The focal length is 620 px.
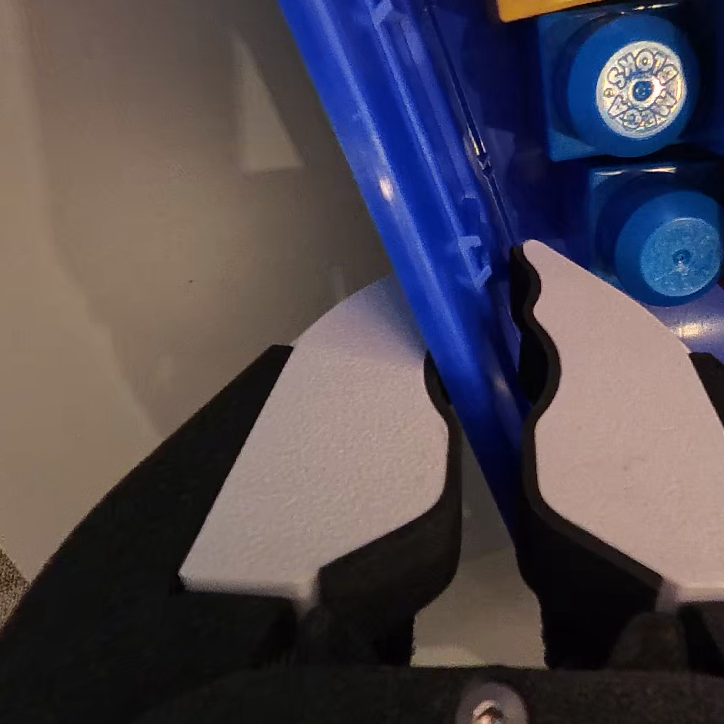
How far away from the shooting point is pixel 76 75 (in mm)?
177

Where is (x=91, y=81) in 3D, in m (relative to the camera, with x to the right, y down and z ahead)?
(-0.069, -0.076, 0.178)

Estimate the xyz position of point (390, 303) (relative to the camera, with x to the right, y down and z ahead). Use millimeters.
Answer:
(6, -10, 107)

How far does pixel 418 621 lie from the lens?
264 mm

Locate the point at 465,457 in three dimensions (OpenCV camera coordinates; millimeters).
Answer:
(39, 33, 222)

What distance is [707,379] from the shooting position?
0.083 m

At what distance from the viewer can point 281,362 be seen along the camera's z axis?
98mm

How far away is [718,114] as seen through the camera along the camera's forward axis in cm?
10.7

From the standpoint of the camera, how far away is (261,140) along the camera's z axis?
0.584ft

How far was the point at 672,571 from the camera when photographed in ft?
0.204

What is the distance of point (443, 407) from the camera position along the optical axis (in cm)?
9.8

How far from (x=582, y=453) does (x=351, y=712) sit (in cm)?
3.9

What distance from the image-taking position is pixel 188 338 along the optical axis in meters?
0.212
